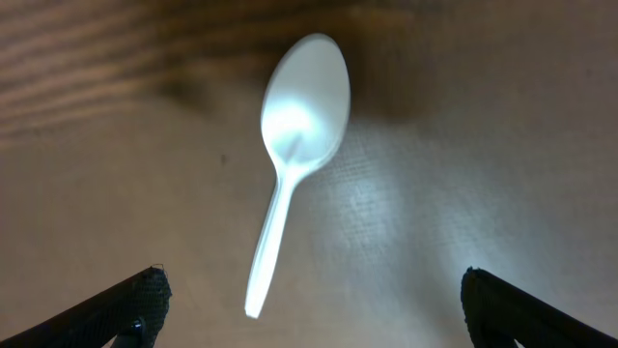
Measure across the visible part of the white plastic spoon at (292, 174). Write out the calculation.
Real span: about 13.3 cm
Edges: (272, 275), (321, 34)
Apparent span = sqrt((321 - 272)^2 + (275 - 34)^2) = 246 px
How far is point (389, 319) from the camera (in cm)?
18.9
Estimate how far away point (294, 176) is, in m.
0.16
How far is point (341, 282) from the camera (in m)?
0.18
